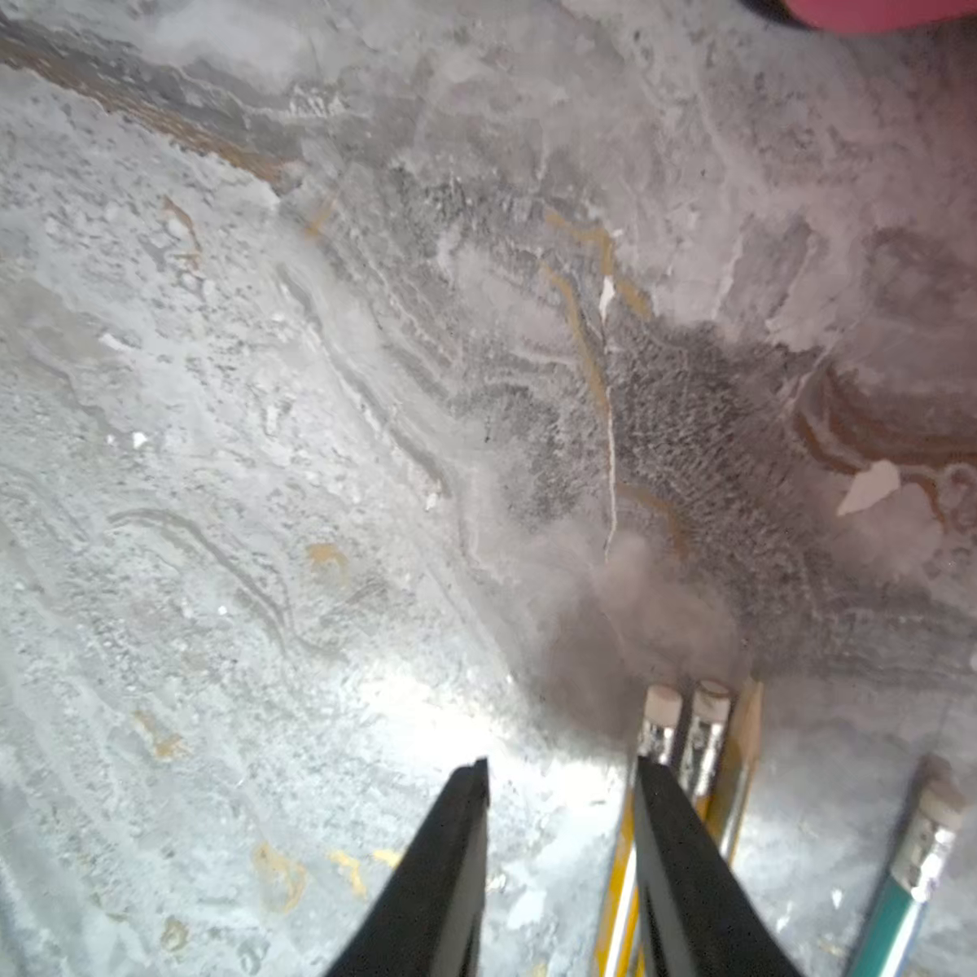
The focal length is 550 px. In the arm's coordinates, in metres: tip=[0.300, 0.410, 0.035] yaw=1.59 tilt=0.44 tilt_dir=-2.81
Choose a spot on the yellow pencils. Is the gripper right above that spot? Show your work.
Yellow pencils: pixel (705, 744)
Going straight down, the gripper lands at: (585, 730)
Offset right in the image ≈ 0.025 m
Offset up in the image ≈ -0.001 m
Image right, in the arm's axes = (cos(yaw), sin(yaw)) = (cos(1.59), sin(1.59)) = (-0.019, 1.000)
Image up, in the arm's axes = (-sin(yaw), cos(yaw)) = (-1.000, -0.019)
Move = offset right × image right + offset up × image up = 0.025 × (-0.019, 1.000) + (-0.001) × (-1.000, -0.019) = (0.001, 0.025) m
New position = tip + move = (0.300, 0.410) + (0.001, 0.025) = (0.301, 0.435) m
Distance to move = √(0.001² + 0.025²) = 0.025 m
Lined up (within 0.02 m)? 0.025 ≥ 0.02, so no
